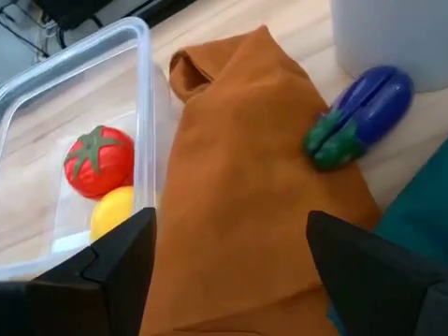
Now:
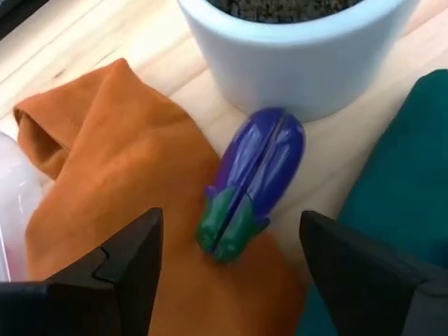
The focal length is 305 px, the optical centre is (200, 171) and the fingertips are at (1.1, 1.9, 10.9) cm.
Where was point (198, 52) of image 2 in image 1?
[329, 30]
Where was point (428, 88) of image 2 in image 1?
out of view
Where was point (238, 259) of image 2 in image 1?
[333, 173]
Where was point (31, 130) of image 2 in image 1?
[183, 70]
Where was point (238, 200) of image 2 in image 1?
[344, 121]
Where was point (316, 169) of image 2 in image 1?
[417, 132]
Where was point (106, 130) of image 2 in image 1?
[244, 66]
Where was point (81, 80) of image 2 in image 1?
[230, 39]
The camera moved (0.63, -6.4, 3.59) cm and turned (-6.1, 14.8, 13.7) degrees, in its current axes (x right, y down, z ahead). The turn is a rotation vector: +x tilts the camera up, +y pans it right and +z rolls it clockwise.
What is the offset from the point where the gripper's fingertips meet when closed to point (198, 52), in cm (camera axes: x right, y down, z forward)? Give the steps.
Same point in image 1: (329, 30)
Lens distortion: small
Corrected for the turn = (329, 30) rotated by (6.1, -14.8, -13.7) degrees = (209, -19)
Disparity in y = -19 - 52 = -71 px
Pixels from centre = -19 - 171 = -190 px
Depth = (focal length × move down - pixels from centre × move ahead) / disparity = (305 × (-6.4) - (-190) × 3.59) / (-71) = (-1952 - (-682.1)) / (-71) = -1269.9 / (-71) = 17.9 cm
Right of the camera = (x - centre x) × depth / focal length = (198 - 200) × 17.9 / 305 = -0.1 cm
Down from the camera = (y - centre y) × depth / focal length = (52 - 171) × 17.9 / 305 = -7.0 cm
From the fingertips = (right, down, depth) - fingertips = (-0.1, -7.0, 17.9) - (1.1, 1.9, 10.9) = (-1.2, -8.9, 7.0) cm
Between the fingers? no
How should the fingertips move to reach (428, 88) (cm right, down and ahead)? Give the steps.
Same point in image 1: out of view, so can't triangulate
Depth ≈ 13.2 cm
Right of the camera = (x - centre x) × depth / focal length = (428 - 200) × 13.2 / 305 = 9.9 cm
Down from the camera = (y - centre y) × depth / focal length = (88 - 171) × 13.2 / 305 = -3.6 cm
From the fingertips = (right, down, depth) - fingertips = (9.9, -3.6, 13.2) - (1.1, 1.9, 10.9) = (8.8, -5.5, 2.3) cm
Between the fingers? no
